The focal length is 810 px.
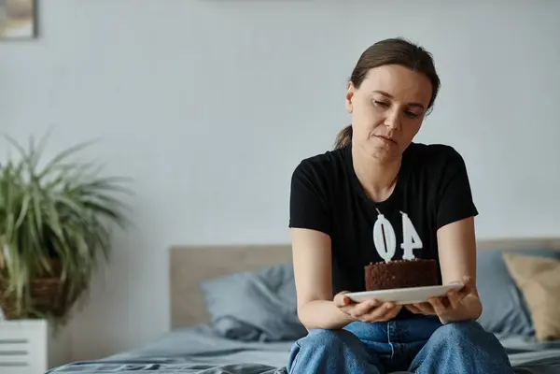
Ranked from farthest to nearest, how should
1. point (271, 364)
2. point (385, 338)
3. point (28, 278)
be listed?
point (28, 278) → point (271, 364) → point (385, 338)

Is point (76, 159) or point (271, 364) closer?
point (271, 364)

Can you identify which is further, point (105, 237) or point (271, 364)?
point (105, 237)

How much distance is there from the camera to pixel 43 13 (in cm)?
366

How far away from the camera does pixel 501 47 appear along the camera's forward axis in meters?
3.53

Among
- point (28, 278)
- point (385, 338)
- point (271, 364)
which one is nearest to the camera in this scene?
point (385, 338)

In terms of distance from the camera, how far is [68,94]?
3639mm

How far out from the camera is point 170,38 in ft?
11.9

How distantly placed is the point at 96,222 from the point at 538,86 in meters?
2.00

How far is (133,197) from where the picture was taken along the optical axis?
360 cm

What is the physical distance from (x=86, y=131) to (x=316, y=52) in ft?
3.54

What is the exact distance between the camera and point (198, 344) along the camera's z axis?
2904mm

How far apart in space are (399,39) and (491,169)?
5.97ft

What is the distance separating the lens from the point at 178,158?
11.8 ft

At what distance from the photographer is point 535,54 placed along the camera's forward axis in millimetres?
3523

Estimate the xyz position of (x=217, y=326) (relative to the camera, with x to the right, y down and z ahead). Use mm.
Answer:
(-234, 527, 3072)

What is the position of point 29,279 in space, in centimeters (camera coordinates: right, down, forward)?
(-99, 36, 321)

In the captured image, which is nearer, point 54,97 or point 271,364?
point 271,364

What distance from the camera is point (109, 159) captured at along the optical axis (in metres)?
3.60

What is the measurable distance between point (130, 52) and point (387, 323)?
227cm

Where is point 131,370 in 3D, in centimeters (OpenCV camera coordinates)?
(-40, 49, 218)

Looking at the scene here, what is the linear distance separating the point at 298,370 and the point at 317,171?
1.53 feet

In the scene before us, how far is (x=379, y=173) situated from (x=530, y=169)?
1.86 meters
